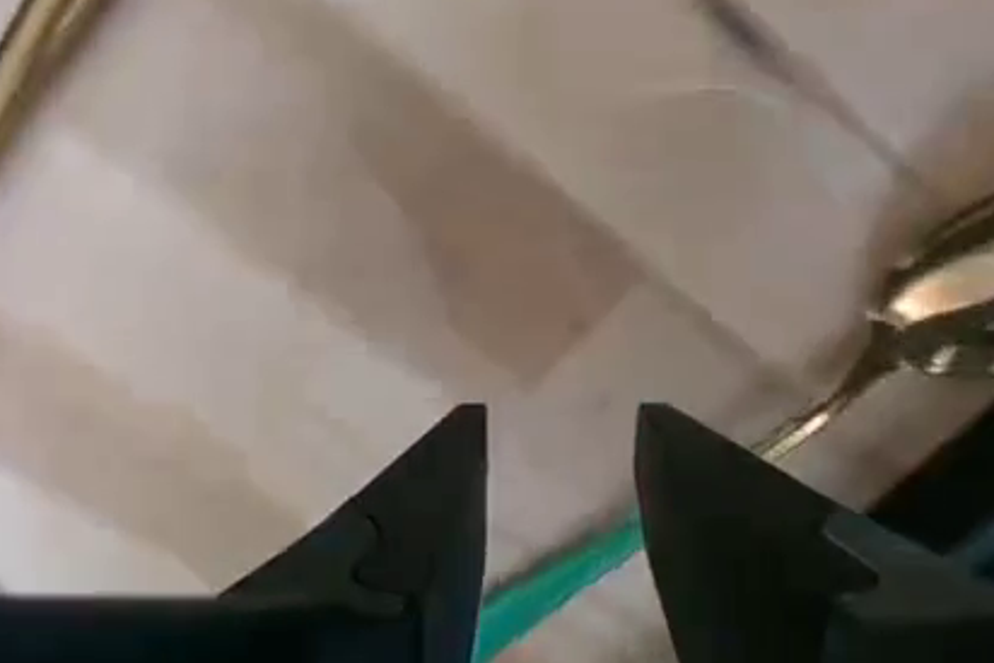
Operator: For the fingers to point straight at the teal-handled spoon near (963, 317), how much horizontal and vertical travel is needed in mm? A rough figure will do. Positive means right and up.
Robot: [+74, +4]
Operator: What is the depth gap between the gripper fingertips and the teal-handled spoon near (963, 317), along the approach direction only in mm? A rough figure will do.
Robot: 32
